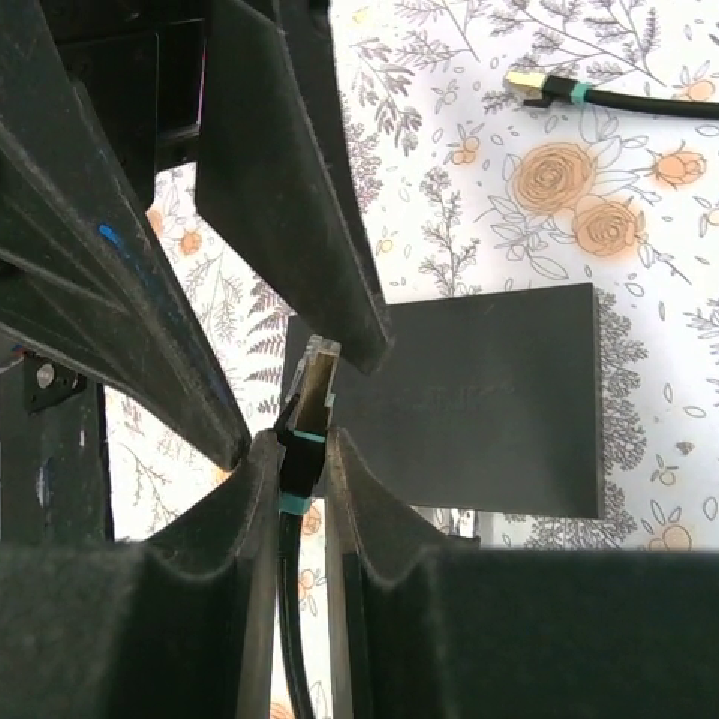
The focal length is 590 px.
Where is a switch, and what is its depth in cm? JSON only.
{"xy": [490, 399], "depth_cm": 26.3}
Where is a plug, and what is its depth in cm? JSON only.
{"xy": [310, 412], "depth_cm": 14.0}
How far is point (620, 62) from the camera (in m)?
0.292
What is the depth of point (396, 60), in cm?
36.9
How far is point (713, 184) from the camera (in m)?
0.257
